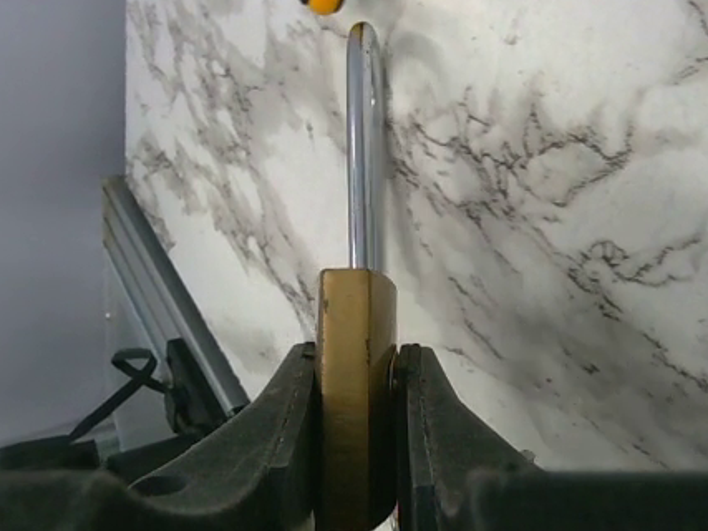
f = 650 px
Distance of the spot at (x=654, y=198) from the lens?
Its depth is about 13.3 centimetres.
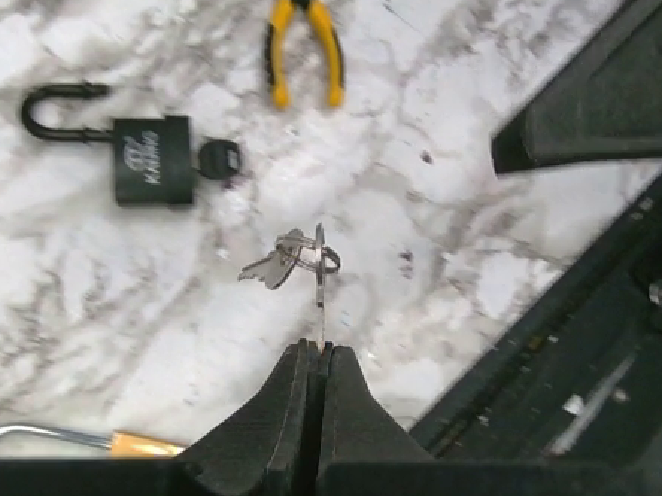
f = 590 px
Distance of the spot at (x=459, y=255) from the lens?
Its depth is about 44.0 centimetres.
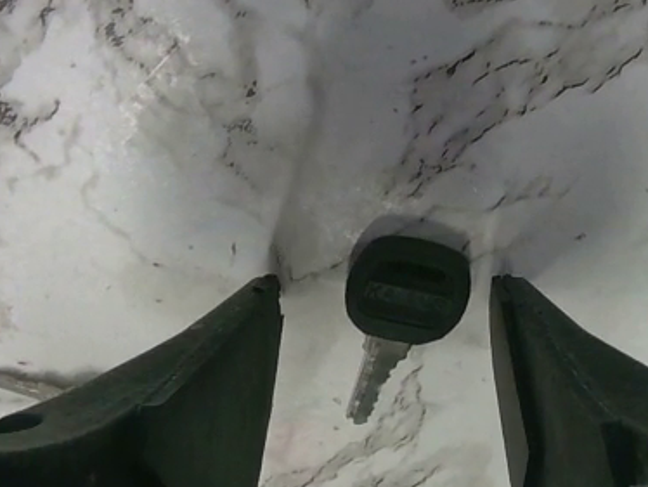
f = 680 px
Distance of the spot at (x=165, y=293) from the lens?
Its depth is about 16.4 centimetres.
